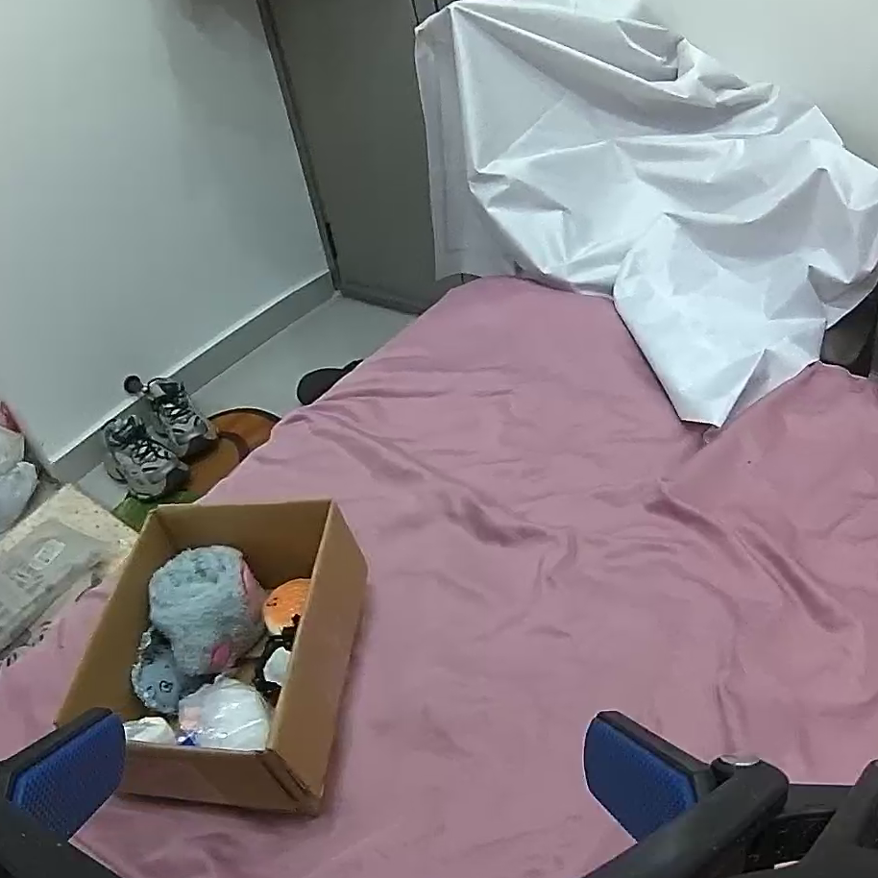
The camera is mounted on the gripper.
**Question:** Pick the nearer of the white sheet at (x=597, y=154) and the cardboard box at (x=286, y=539). Answer in a sentence.
**Answer:** The nearer one is the cardboard box.

**Question:** What gripper opening do I need for the fluffy blue-grey plush at (x=207, y=596) in inches? No need to be exact. Tell me briefly.
**Answer:** 3in or so.

**Question:** Camera distance of the fluffy blue-grey plush at (x=207, y=596) in inches? No need to be exact. Tell me briefly.
**Answer:** About 19in.

**Question:** distance from the cardboard box at (x=286, y=539) to the white sheet at (x=597, y=154) in inches? No need to be exact. Tell me briefly.
**Answer:** About 26in, straight-line.

